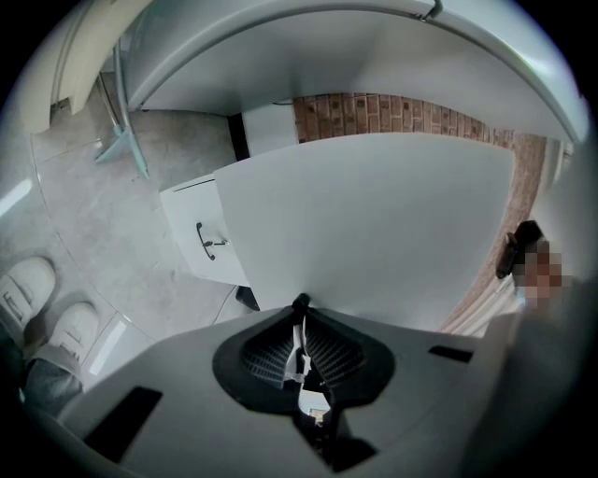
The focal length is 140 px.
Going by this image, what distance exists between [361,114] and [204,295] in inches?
42.81

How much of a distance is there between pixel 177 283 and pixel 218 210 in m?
0.335

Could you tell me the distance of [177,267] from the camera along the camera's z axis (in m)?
0.389

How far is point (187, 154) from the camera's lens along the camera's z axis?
0.406 meters

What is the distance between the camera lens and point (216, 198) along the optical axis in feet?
0.918

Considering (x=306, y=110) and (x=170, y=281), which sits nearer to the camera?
(x=170, y=281)

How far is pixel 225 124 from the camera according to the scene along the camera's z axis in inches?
22.67

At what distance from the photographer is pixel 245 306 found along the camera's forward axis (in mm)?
787

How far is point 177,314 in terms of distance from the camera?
0.366 m

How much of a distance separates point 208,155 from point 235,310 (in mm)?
795

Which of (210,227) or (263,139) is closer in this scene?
(210,227)

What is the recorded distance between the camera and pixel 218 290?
58.0 cm

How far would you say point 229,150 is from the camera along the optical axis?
0.645 metres

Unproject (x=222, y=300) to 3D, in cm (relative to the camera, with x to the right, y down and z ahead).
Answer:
(-37.3, 30.4, 60.3)

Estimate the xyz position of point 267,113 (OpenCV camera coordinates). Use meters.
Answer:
(-0.159, -0.618, 0.558)

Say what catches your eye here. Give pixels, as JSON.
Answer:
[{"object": "broad white panel", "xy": [373, 224]}]

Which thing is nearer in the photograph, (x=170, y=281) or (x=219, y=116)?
(x=170, y=281)

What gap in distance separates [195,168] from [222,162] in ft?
0.598
